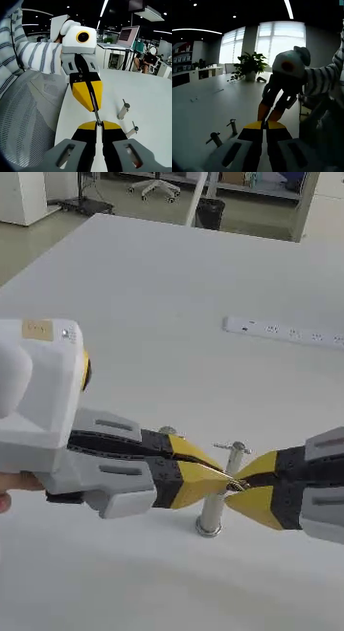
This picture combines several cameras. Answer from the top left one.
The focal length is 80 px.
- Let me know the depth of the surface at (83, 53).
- 16.6 cm
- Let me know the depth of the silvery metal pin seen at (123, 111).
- 19.6 cm
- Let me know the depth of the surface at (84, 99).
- 10.6 cm
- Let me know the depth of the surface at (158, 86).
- 37.8 cm
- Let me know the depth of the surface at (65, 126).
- 20.3 cm
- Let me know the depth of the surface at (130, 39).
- 48.1 cm
